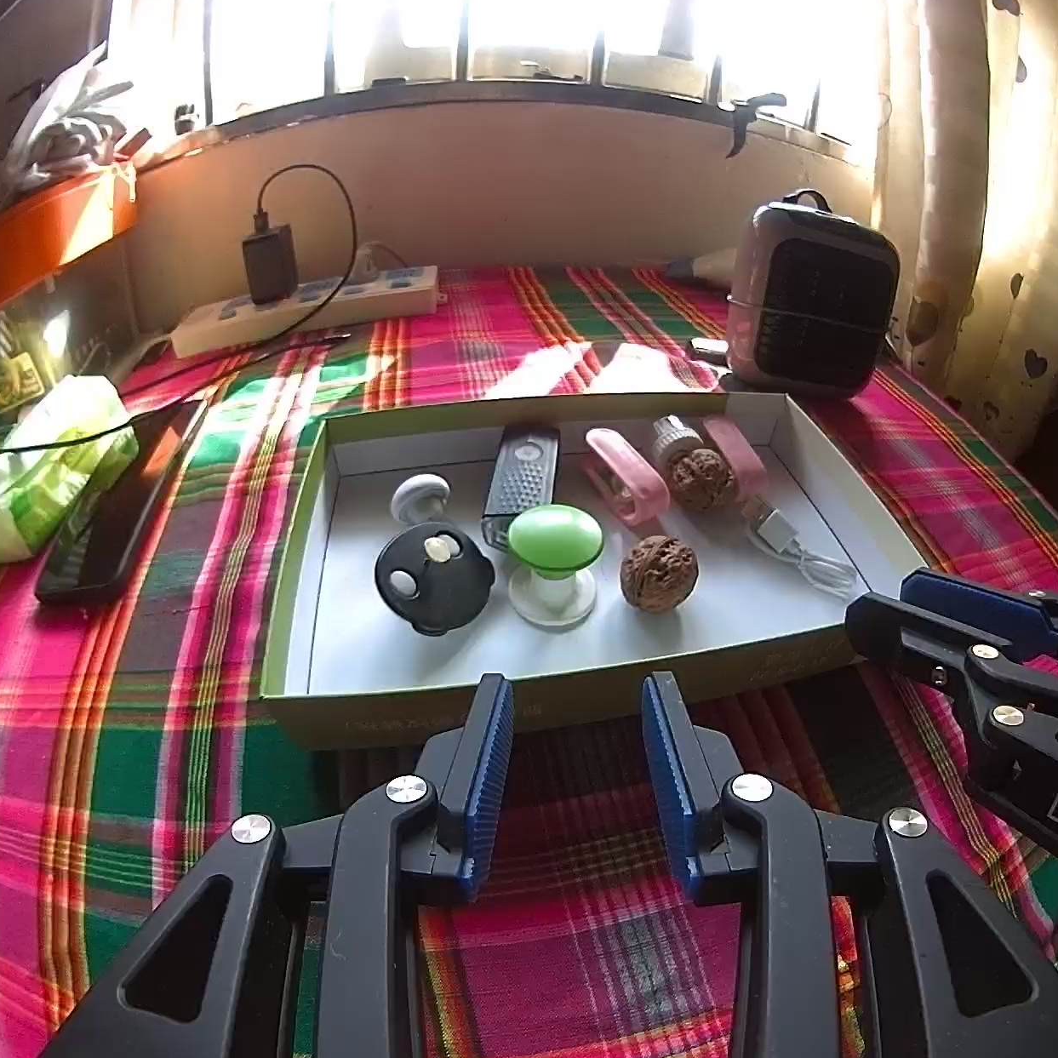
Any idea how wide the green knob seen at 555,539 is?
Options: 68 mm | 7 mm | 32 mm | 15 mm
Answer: 32 mm
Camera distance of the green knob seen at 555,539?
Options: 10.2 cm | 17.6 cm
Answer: 17.6 cm
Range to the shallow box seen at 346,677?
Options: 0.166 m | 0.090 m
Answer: 0.166 m
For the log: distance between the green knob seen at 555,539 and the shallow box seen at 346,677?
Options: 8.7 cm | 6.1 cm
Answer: 8.7 cm
